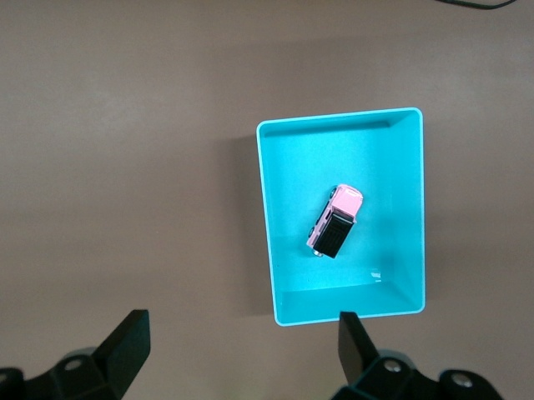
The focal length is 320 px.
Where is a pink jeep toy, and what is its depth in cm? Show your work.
Position in the image: (327, 237)
Edge pixels: (317, 255), (353, 188)
Size in the image = √((353 - 317)² + (255 - 188)²) = 76 px
Real size ≈ 13.1 cm
Distance = focal length × real size / size in the image = 320 × 13.1 / 76 = 55.2 cm
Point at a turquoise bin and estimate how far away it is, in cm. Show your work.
Position in the image: (368, 150)
Edge pixels: (266, 224), (423, 209)
Size in the image = √((423 - 266)² + (224 - 209)²) = 158 px
Real size ≈ 25.7 cm
Distance = focal length × real size / size in the image = 320 × 25.7 / 158 = 52.1 cm
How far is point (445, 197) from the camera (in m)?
0.588
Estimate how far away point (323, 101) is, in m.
0.560
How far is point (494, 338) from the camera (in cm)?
63.1
